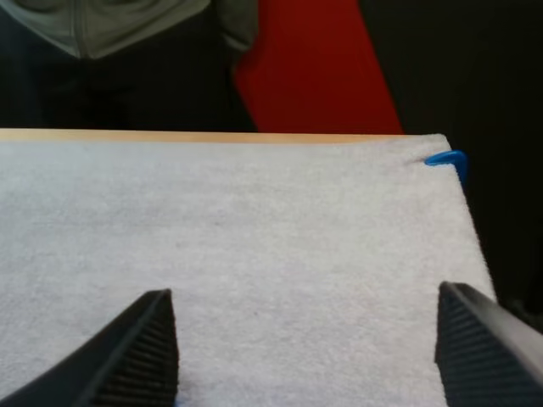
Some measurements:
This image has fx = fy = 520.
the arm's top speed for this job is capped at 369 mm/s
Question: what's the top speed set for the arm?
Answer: the arm's top speed is capped at 369 mm/s.

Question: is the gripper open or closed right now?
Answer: it's open

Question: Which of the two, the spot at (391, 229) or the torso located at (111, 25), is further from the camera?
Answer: the torso located at (111, 25)

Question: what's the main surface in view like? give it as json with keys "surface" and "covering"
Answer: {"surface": "table", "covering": "light grey or white cloth-like sheet"}

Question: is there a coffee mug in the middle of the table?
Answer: no, there isn't

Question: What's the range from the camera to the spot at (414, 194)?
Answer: approximately 24.6 inches

